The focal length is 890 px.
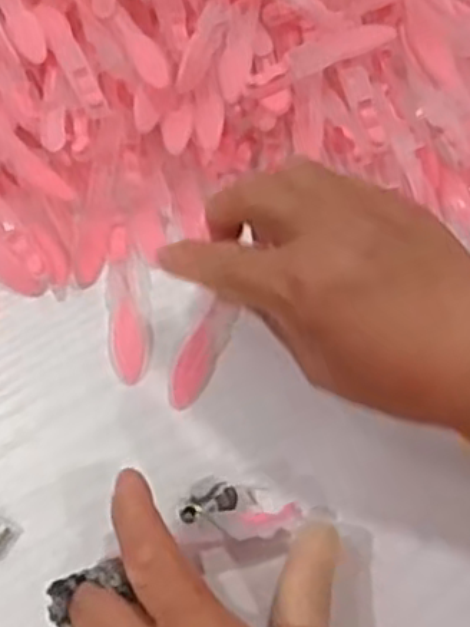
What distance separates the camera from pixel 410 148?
0.403 m

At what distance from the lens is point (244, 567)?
0.368 metres

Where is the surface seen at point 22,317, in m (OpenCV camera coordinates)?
(-0.097, 0.001, 0.416)

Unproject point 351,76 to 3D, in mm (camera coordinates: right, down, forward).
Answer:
(55, -111, 405)

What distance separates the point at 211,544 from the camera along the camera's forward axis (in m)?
0.371

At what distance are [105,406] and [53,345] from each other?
3.8 centimetres

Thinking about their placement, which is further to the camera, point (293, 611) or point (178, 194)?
point (178, 194)

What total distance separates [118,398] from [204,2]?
19.3 cm

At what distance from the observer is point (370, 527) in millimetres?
368

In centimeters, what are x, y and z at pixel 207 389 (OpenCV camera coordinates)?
(-1.2, 3.2, 39.4)

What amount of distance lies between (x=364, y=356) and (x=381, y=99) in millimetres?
150

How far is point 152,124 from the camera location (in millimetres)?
407

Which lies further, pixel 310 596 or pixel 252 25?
pixel 252 25

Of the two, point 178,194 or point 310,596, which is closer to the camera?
point 310,596

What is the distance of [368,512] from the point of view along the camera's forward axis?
37.0 cm

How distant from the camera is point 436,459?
0.369 m

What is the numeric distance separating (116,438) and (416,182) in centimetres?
17.7

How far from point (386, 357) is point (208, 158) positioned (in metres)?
0.144

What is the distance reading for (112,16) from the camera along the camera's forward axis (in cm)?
41.3

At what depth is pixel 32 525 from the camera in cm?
38.4

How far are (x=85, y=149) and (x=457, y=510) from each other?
0.224 meters
